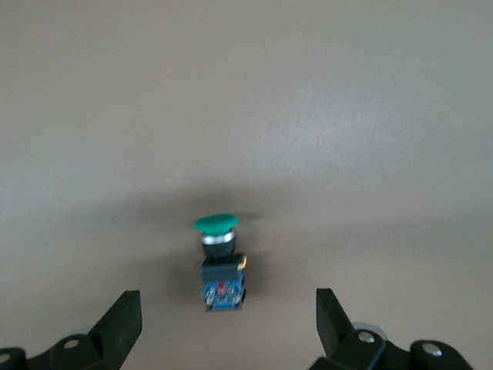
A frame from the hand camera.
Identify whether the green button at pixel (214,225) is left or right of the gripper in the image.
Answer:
Left.
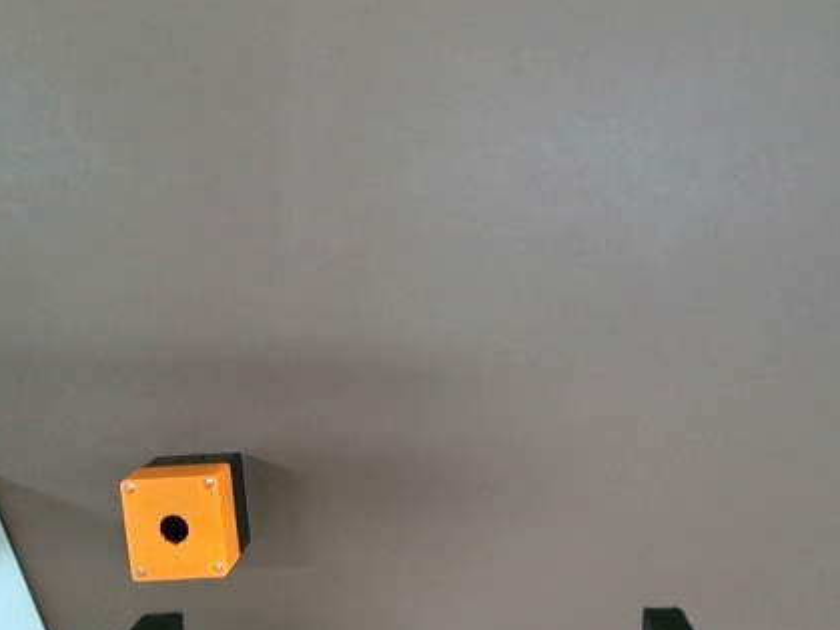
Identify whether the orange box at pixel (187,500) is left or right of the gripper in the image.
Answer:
Left.
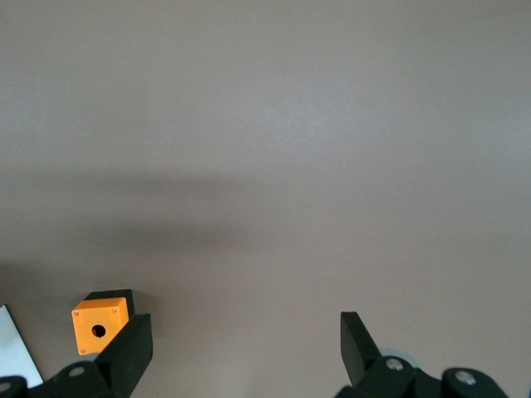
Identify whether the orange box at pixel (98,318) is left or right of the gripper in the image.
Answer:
Left.
